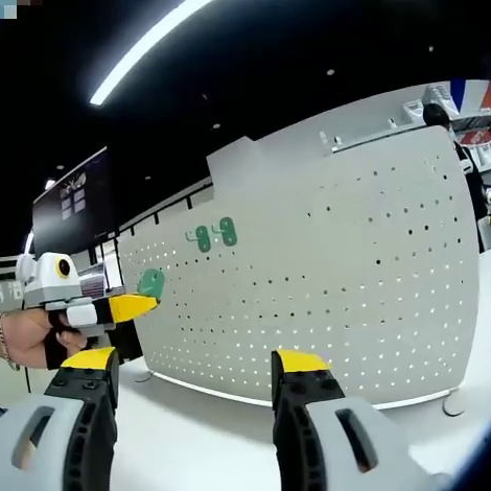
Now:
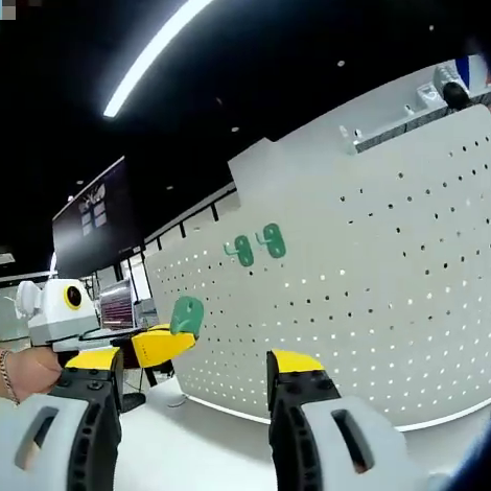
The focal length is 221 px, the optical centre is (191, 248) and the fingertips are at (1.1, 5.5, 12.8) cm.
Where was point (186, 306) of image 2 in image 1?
[151, 277]
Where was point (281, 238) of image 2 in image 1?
[234, 229]
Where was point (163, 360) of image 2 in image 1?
[130, 318]
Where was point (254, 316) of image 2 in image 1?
[216, 299]
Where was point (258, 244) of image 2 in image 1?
[213, 234]
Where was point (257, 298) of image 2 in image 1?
[217, 283]
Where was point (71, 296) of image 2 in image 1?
[62, 267]
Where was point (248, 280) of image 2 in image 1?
[206, 265]
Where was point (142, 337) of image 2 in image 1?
[117, 299]
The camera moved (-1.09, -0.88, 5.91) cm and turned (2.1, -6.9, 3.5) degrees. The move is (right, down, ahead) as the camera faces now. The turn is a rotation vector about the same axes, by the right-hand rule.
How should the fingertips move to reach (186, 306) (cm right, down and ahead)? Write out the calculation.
Same point in image 1: (151, 277)
Lens distortion: too large to triangulate
Depth by eye ≈ 17.7 cm
Right of the camera = (x − centre x) × depth / focal length = (186 − 191) × 17.7 / 221 = -0.4 cm
Down from the camera = (y − centre y) × depth / focal length = (306 − 248) × 17.7 / 221 = 4.6 cm
From the fingertips = (right, down, depth) − fingertips = (-0.4, 4.6, 17.7) − (1.1, 5.5, 12.8) = (-1.5, -0.9, 4.9) cm
Between the fingers? no
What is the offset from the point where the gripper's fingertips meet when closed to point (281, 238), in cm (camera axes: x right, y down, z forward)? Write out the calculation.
Same point in image 1: (234, 229)
Lens distortion: too large to triangulate
Depth by eye ≈ 26.4 cm
Right of the camera ≈ 11.4 cm
Down from the camera ≈ -1.3 cm
From the fingertips = (right, down, depth) − fingertips = (11.4, -1.3, 26.4) − (1.1, 5.5, 12.8) = (10.3, -6.8, 13.6) cm
Between the fingers? no
